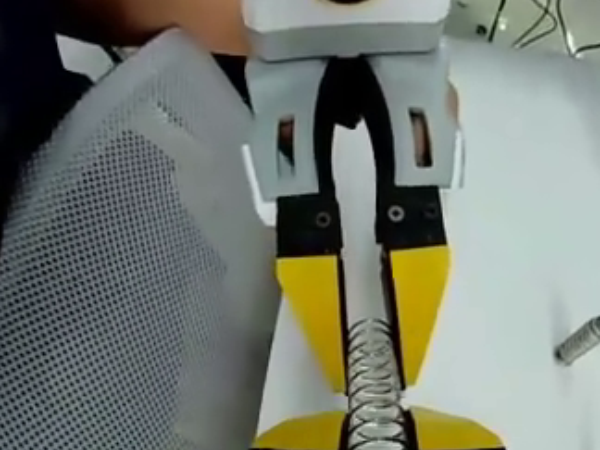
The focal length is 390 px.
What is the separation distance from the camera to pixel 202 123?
26.1cm

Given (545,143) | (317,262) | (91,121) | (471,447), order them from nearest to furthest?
(471,447) → (317,262) → (91,121) → (545,143)

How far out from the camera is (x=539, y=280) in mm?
249

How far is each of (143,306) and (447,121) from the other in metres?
0.19

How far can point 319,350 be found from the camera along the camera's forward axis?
5.12 inches

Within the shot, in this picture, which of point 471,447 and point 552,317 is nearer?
point 471,447

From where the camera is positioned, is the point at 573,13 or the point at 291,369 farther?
the point at 573,13

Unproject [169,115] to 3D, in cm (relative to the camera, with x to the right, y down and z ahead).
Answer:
(-8.6, -7.0, 23.8)

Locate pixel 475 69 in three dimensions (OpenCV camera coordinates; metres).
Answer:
(0.209, -0.196, 0.423)

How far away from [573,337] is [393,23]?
0.21 metres

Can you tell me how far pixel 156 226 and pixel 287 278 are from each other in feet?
0.44

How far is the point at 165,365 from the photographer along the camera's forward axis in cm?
23.1

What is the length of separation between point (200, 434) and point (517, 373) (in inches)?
8.46

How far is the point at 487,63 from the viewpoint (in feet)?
1.41

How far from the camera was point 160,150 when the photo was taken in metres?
0.23

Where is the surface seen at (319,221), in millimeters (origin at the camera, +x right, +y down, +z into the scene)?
(7, -1, 136)

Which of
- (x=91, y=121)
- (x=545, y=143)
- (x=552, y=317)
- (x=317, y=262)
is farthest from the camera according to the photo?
(x=545, y=143)

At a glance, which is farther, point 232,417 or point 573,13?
point 573,13

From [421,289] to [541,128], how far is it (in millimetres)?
325

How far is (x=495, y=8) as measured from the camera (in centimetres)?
211.6

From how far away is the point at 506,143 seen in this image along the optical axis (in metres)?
0.34

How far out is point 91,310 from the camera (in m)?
0.19

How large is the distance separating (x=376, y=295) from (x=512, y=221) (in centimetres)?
13.0
